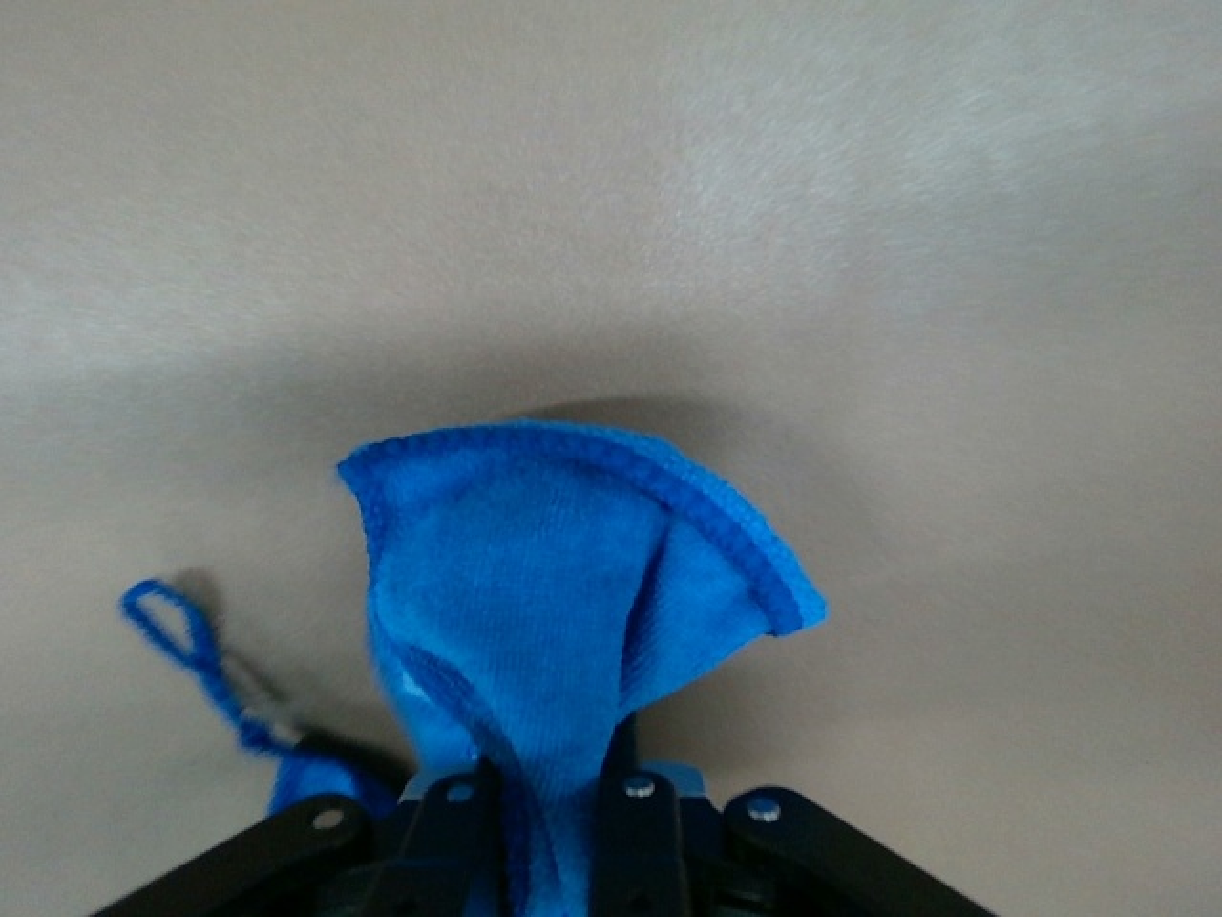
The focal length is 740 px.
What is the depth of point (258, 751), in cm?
17.8
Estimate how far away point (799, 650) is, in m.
0.168
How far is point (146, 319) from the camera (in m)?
0.155
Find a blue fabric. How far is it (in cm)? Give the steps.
Pixel: (566, 572)
Endpoints: (405, 722), (749, 506)
Size in the image = sqrt((749 - 405)^2 + (722 - 506)^2) = 406 px
Real size: about 8.3 cm
Distance from the camera = focal length * real size / size in the image = 740 * 8.3 / 406 = 15.1 cm
